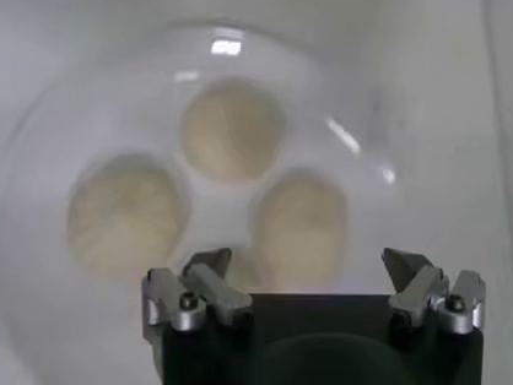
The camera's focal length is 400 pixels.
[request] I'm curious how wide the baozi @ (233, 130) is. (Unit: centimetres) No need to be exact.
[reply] Approximately 8 cm
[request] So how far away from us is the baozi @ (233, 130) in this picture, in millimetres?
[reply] Approximately 328 mm
